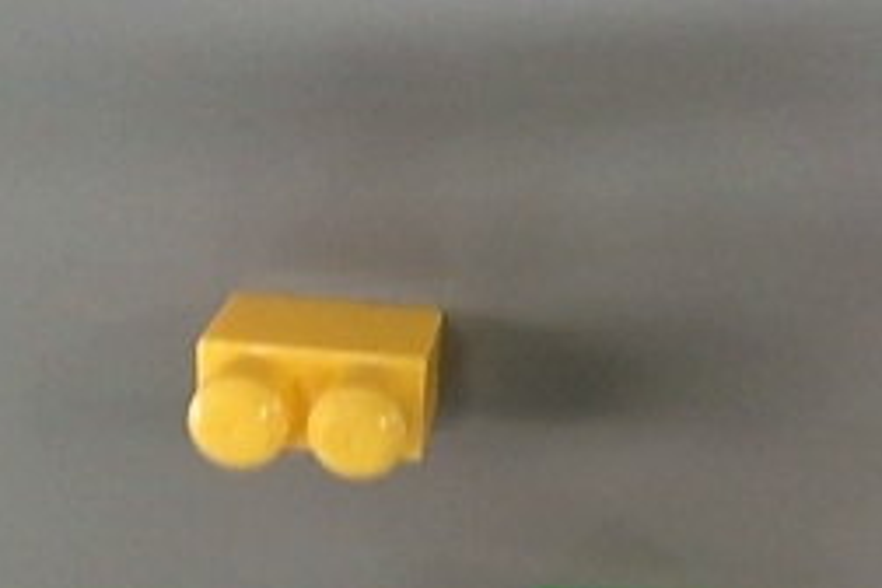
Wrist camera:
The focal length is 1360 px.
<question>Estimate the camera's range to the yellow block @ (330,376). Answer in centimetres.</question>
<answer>36.0 centimetres</answer>
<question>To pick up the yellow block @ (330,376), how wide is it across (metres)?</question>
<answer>0.062 metres</answer>
